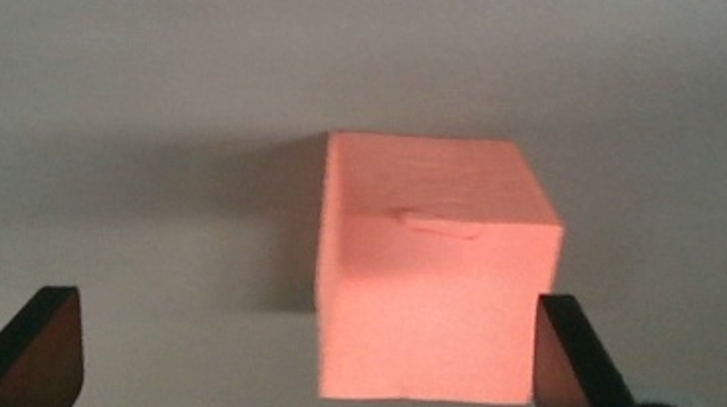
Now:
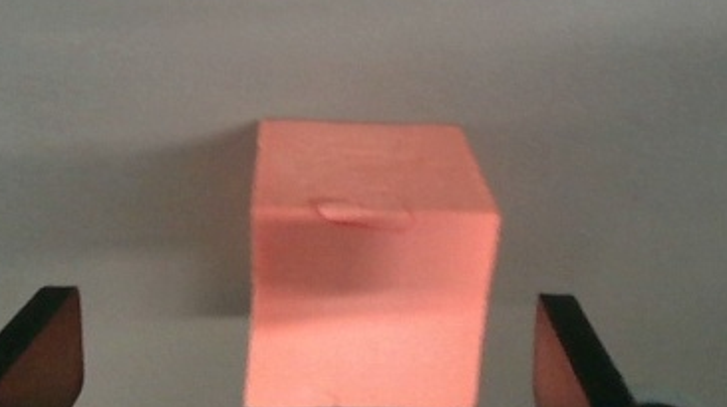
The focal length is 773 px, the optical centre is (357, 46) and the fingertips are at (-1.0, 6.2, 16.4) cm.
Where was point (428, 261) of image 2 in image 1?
[495, 267]
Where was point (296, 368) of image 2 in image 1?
[371, 362]
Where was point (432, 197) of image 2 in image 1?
[499, 209]
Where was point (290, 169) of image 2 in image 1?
[365, 180]
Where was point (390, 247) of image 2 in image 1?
[461, 254]
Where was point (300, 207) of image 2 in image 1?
[382, 216]
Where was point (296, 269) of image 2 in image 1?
[375, 272]
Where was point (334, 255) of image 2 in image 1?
[410, 260]
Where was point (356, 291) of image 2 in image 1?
[429, 294]
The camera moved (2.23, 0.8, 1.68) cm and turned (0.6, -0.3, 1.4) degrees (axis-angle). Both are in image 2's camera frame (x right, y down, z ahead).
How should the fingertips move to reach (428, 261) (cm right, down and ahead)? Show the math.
Same point in image 1: (495, 267)
Lens distortion: small
Corrected for the turn = (495, 267) rotated by (-0.6, 0.3, -1.4) degrees = (505, 272)
Disparity in x = 505 - 428 = 77 px
Pixels from centre = 505 - 357 = 148 px
Depth = (focal length * move right - pixels from centre * move ahead) / disparity = (773 * 2.23 - 148 * 1.68) / 77 = (1723.79 - 248.64) / 77 = 1475.15 / 77 = 19.2 cm
Right of the camera = (x - centre x) * depth / focal length = (428 - 357) * 19.2 / 773 = 1.8 cm
Down from the camera = (y - centre y) * depth / focal length = (261 - 46) * 19.2 / 773 = 5.3 cm
Offset = (right, down, depth) - fingertips = (1.8, 5.3, 19.2) - (-1.0, 6.2, 16.4) = (2.8, -0.9, 2.8) cm
If I closed now, would that point be between the fingertips? no
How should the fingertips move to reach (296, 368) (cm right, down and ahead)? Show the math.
Same point in image 1: (371, 362)
Lens distortion: small
Corrected for the turn = (371, 362) rotated by (-0.6, 0.3, -1.4) degrees = (383, 371)
Disparity in x = 383 - 296 = 87 px
Pixels from centre = 383 - 357 = 26 px
Depth = (focal length * move right - pixels from centre * move ahead) / disparity = (773 * 2.23 - 26 * 1.68) / 87 = (1723.79 - 43.68) / 87 = 1680.11 / 87 = 19.3 cm
Right of the camera = (x - centre x) * depth / focal length = (296 - 357) * 19.3 / 773 = -1.5 cm
Down from the camera = (y - centre y) * depth / focal length = (368 - 46) * 19.3 / 773 = 8.0 cm
Offset = (right, down, depth) - fingertips = (-1.5, 8.0, 19.3) - (-1.0, 6.2, 16.4) = (-0.5, 1.8, 2.9) cm
If I closed now, would that point be between the fingertips? no
